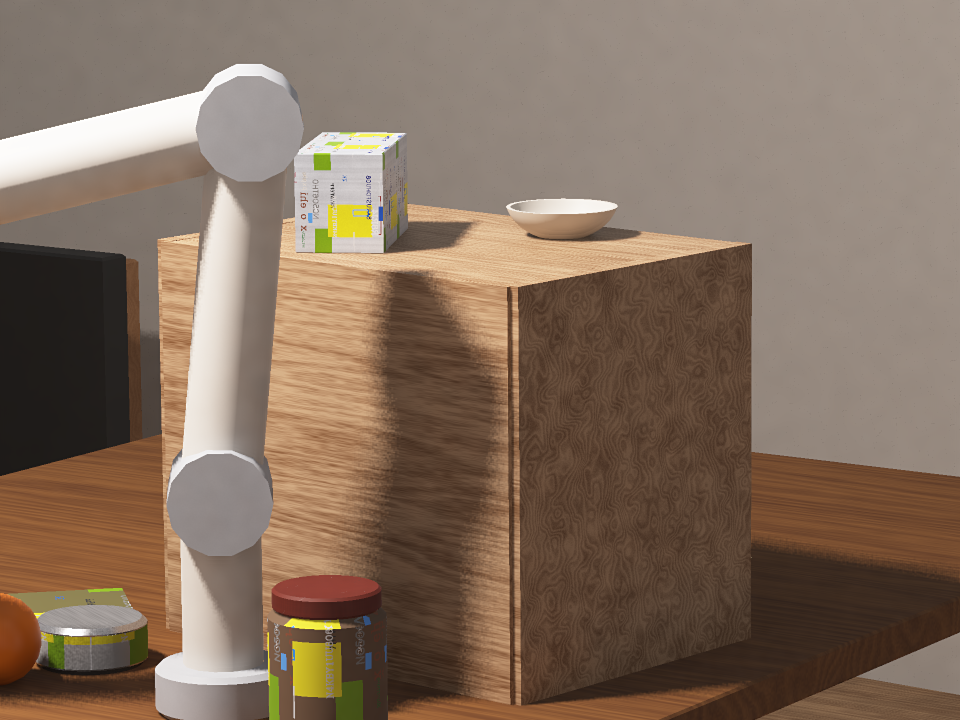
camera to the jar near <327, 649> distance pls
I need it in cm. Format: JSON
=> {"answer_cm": 287}
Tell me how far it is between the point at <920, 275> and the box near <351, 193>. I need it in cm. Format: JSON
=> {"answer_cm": 266}
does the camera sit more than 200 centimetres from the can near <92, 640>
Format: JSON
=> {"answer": true}
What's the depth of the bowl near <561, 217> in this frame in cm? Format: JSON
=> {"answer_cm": 319}
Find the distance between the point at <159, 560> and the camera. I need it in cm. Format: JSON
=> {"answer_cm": 352}
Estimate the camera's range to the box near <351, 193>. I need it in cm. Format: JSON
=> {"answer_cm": 315}
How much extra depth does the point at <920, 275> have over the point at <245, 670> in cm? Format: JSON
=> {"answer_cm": 271}
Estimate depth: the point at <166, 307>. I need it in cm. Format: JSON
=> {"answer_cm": 323}
